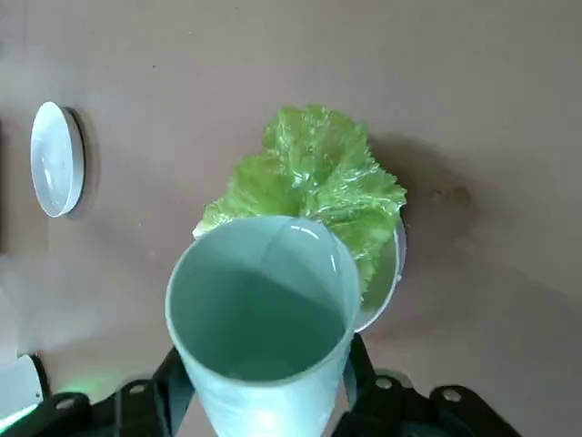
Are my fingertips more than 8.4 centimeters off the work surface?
yes

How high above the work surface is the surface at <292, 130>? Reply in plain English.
It's 6.3 centimeters up.

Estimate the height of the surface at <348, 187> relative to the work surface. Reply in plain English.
It's 6.4 centimeters up.

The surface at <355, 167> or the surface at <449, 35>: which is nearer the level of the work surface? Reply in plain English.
The surface at <449, 35> is lower.

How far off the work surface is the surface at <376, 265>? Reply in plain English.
It's 4.9 centimeters up.

